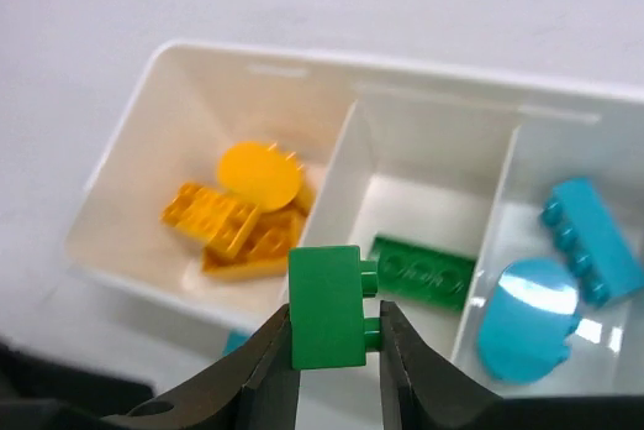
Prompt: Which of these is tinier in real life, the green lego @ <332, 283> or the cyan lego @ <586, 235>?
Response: The green lego

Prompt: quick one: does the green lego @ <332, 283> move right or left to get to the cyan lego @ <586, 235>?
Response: Right

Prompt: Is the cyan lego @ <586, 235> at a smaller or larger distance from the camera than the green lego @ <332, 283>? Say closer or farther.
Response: Farther

